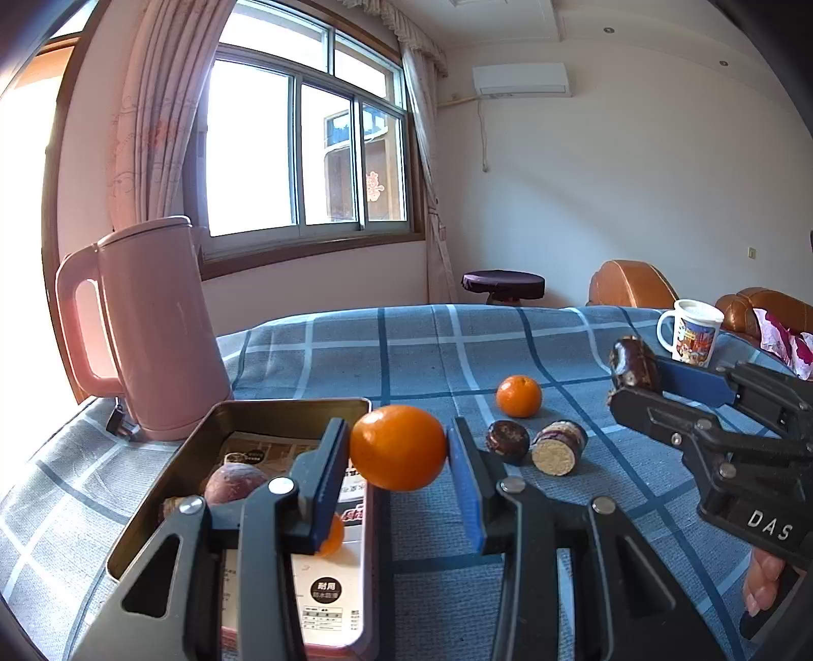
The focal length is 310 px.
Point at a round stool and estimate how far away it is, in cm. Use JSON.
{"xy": [503, 288], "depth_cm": 196.3}
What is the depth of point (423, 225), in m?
2.317
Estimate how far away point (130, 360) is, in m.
0.234
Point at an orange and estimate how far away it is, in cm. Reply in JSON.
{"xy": [399, 450], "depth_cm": 10.8}
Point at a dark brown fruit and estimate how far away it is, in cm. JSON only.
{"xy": [506, 437], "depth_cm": 23.2}
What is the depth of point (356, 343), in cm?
42.2
